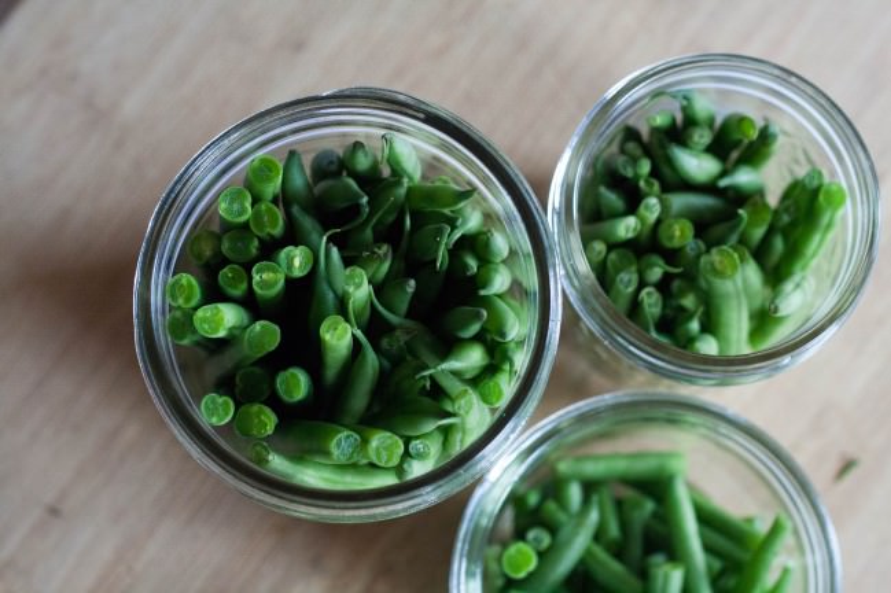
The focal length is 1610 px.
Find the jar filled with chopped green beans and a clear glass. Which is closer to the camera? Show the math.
Jar filled with chopped green beans: pixel (349, 306), depth ~ 37.5 cm
Clear glass: pixel (310, 137), depth ~ 41.6 cm
Depths: 37.5 < 41.6
Closer: jar filled with chopped green beans
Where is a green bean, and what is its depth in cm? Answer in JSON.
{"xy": [321, 471], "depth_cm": 38.4}
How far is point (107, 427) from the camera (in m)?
0.43
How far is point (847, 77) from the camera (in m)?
0.46
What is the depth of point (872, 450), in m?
0.46
